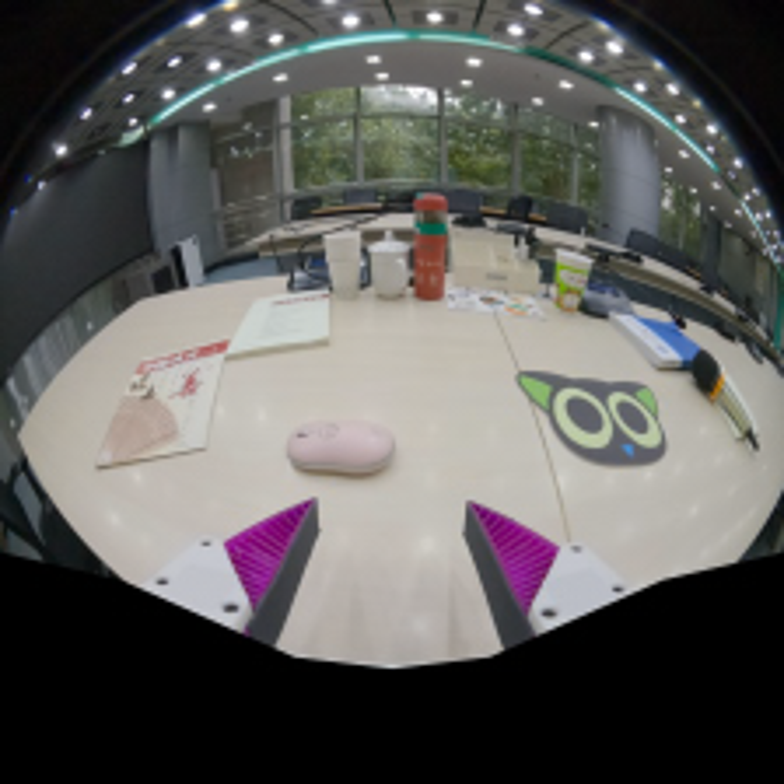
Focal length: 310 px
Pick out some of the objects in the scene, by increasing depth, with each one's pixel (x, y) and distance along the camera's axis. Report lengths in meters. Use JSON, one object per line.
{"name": "pink computer mouse", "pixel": [344, 446], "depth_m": 0.275}
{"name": "cat face mouse pad", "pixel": [600, 421], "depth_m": 0.320}
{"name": "red white booklet", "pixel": [166, 407], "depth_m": 0.351}
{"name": "red bottle", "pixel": [432, 211], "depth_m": 0.508}
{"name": "green white cup", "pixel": [572, 271], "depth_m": 0.514}
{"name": "white paper notebook", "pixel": [285, 320], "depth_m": 0.536}
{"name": "white lidded mug", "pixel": [341, 246], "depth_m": 0.550}
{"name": "white lidded mug", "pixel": [390, 260], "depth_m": 0.562}
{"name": "colorful sticker sheet", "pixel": [463, 299], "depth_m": 0.621}
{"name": "beige box", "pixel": [484, 264], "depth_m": 0.671}

